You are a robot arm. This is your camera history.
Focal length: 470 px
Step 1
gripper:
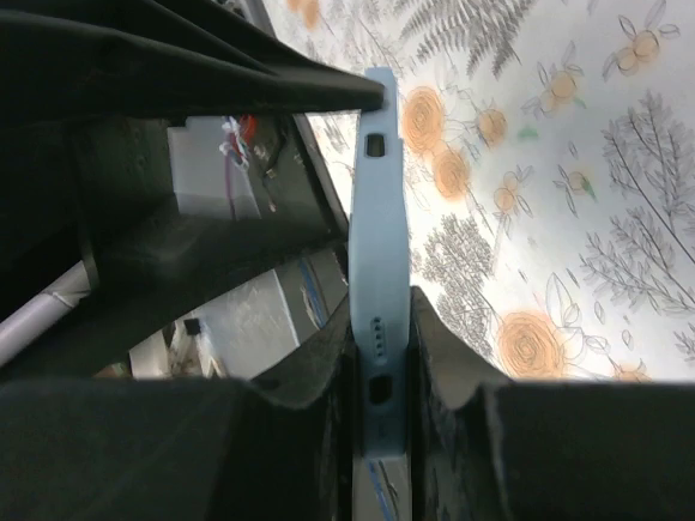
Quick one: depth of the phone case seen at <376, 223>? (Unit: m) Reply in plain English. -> It's about 0.102 metres away.
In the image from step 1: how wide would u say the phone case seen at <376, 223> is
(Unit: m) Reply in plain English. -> It measures about 0.013 metres.
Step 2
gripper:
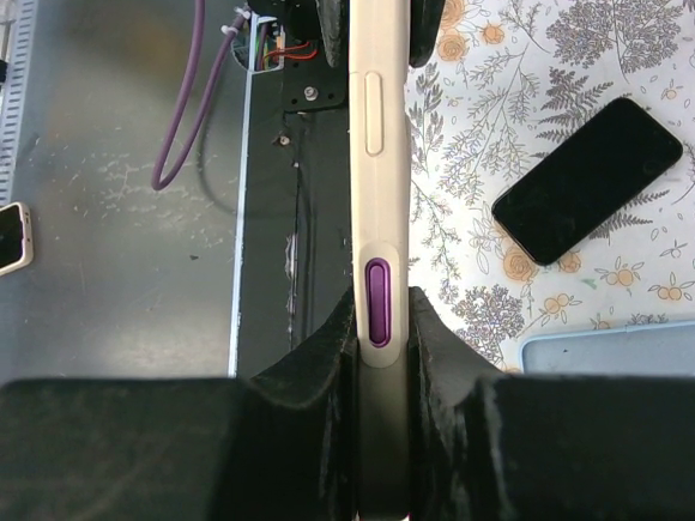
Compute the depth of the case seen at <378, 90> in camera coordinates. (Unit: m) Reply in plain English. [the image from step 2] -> 0.101 metres from the camera.
